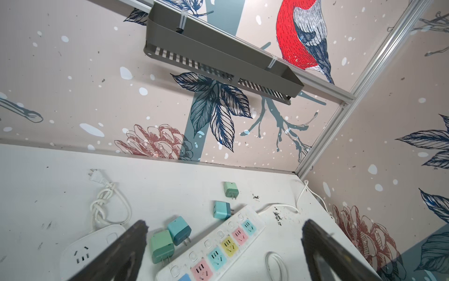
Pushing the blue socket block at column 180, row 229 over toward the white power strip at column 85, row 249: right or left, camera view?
left
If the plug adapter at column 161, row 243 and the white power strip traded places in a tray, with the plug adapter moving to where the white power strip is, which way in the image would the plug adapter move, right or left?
left
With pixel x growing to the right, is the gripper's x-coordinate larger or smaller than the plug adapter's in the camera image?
larger
